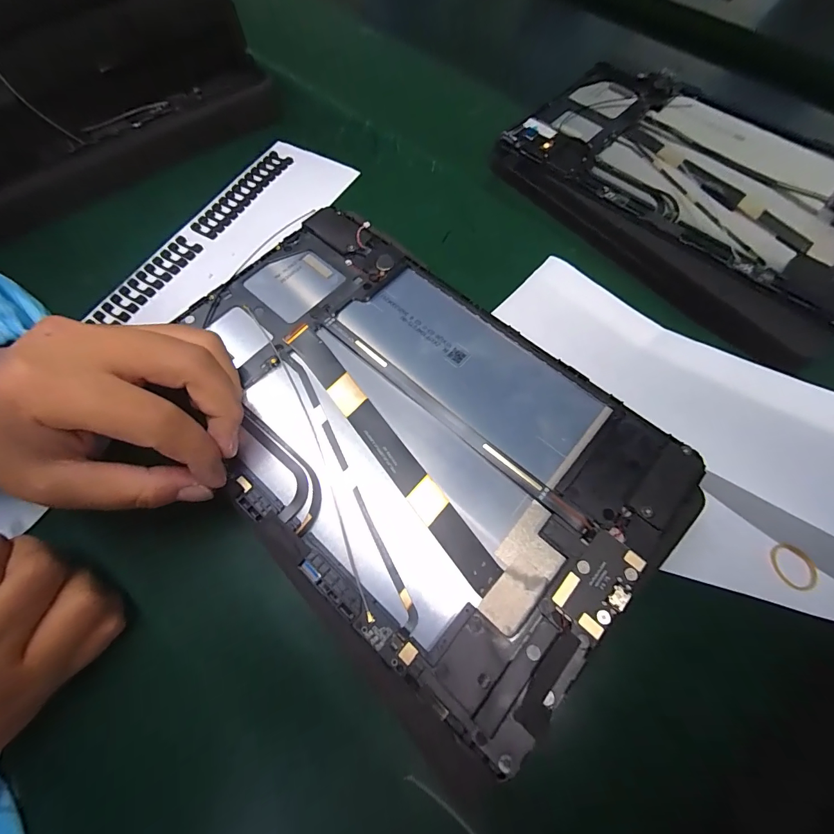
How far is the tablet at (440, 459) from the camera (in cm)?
17.9
